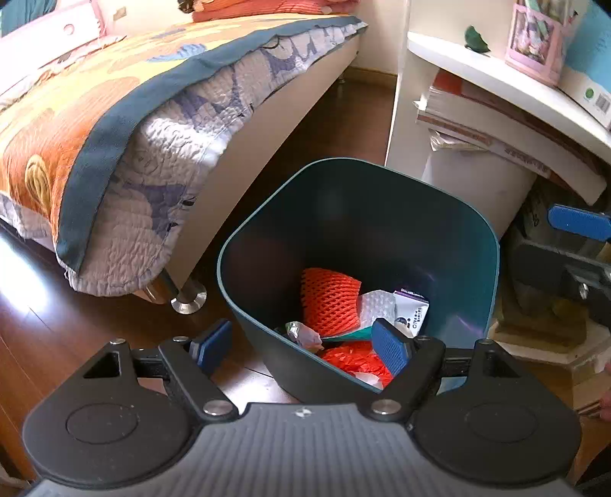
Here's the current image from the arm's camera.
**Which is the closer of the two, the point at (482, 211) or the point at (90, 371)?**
the point at (90, 371)

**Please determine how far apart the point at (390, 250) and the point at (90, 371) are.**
0.315 metres

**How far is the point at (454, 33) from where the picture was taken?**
0.263 metres

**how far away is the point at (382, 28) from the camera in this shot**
0.935 metres

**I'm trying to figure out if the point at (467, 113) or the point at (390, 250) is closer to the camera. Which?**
the point at (467, 113)

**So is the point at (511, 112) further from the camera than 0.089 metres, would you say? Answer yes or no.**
yes

